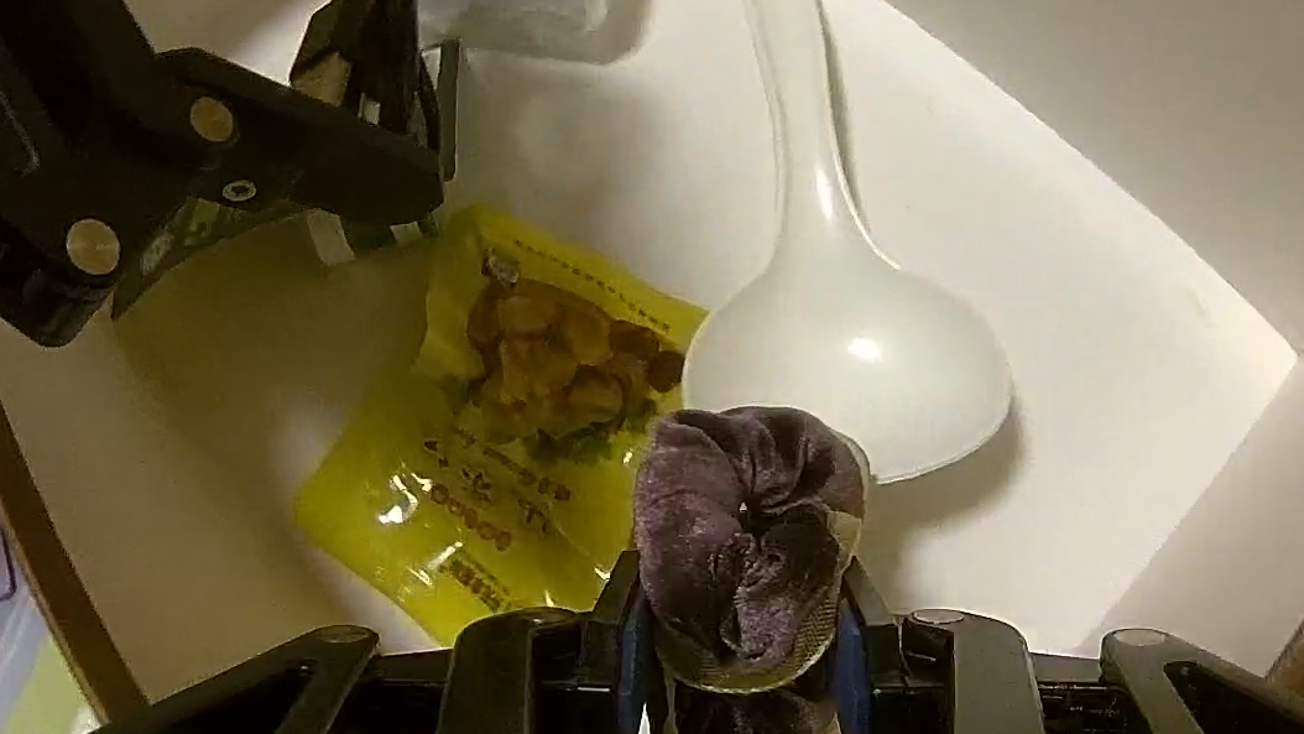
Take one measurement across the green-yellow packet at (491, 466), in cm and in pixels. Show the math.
Real size ≈ 10.3 cm
Edges: (410, 615), (605, 258)
Apparent size = √((605 - 410)² + (615 - 258)²) = 407 px
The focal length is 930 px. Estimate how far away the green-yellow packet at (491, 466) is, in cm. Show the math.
Depth = focal length · real size / apparent size = 930 · 10.3 / 407 = 23.5 cm
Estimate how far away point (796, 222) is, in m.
0.244
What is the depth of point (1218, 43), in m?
0.186
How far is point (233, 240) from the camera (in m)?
0.243
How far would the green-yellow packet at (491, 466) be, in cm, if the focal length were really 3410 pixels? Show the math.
Depth = focal length · real size / apparent size = 3410 · 10.3 / 407 = 86.3 cm
